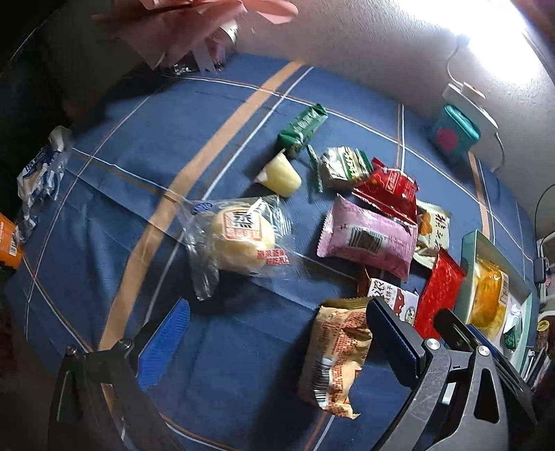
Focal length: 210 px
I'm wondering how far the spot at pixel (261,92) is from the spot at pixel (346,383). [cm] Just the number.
38.1
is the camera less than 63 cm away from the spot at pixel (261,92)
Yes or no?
Yes.
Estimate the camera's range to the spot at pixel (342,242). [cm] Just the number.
17.8
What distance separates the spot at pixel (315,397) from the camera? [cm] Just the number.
11.7
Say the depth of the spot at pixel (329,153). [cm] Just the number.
22.0
